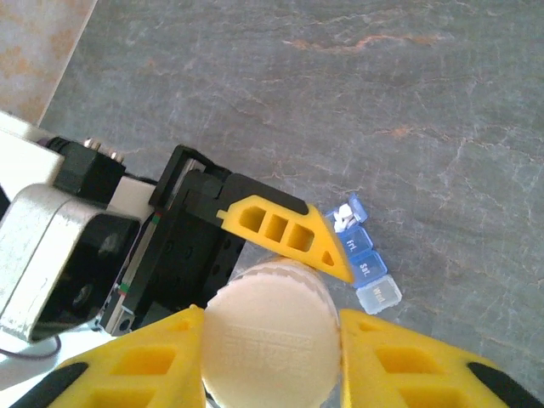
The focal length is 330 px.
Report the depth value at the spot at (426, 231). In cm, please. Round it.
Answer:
34 cm
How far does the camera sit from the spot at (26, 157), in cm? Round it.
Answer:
11 cm
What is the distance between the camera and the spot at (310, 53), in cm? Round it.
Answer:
40 cm
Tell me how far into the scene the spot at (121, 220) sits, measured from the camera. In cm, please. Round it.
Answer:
11 cm
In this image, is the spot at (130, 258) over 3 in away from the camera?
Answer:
yes
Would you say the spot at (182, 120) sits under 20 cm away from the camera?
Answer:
no
